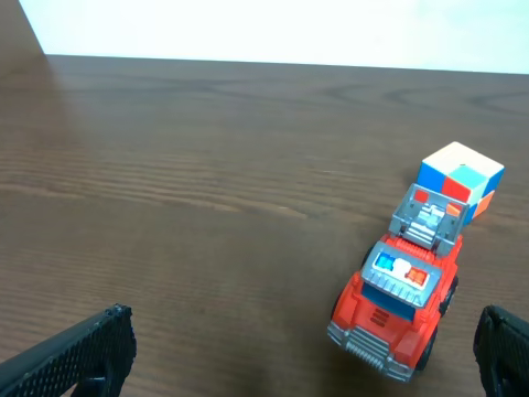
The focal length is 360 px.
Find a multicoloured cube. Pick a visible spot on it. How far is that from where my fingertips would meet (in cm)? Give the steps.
Where the fingertips would meet: pixel (295, 326), depth ≈ 9.5 cm
Multicoloured cube: pixel (459, 172), depth ≈ 29.4 cm
Forward = object depth − fingertip depth = 29.4 − 9.5 = 19.9 cm
Right of the fingertips ≈ 13.3 cm
Down from the fingertips ≈ -5.6 cm
Total distance = √(forward² + right² + down²) = √(19.9² + 13.3² + (-5.6)²) = 24.6 cm
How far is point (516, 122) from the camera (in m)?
0.446
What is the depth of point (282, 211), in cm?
33.4
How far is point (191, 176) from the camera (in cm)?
37.4
